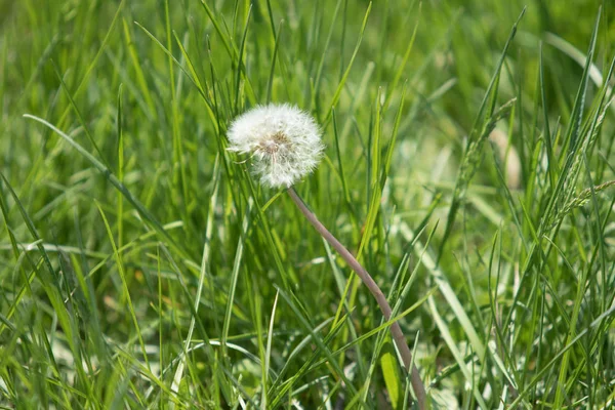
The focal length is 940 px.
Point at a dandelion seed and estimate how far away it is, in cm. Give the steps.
Location: (278, 142)
Edges: (233, 121), (318, 162)
Size in pixels = √((318 − 233)² + (162 − 121)²) = 94 px
Physical size ≈ 4.3 cm
Distance from the camera = focal length × physical size ÷ size in pixels = 940 × 4.3 ÷ 94 = 43.0 cm
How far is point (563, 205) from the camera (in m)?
0.447
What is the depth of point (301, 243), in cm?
56.3
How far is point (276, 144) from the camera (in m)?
0.424
